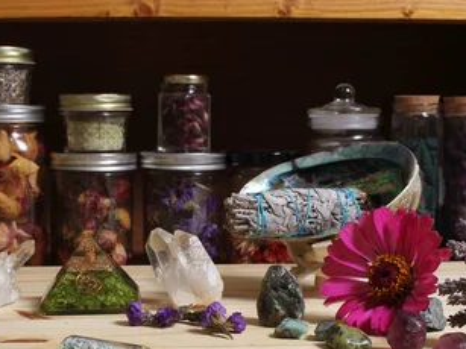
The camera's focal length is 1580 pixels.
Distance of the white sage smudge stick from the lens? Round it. About 119 centimetres
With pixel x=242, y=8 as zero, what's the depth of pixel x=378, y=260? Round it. About -21 centimetres
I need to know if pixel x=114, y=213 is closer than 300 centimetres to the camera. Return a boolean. True
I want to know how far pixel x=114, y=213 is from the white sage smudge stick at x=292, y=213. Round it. About 20 centimetres
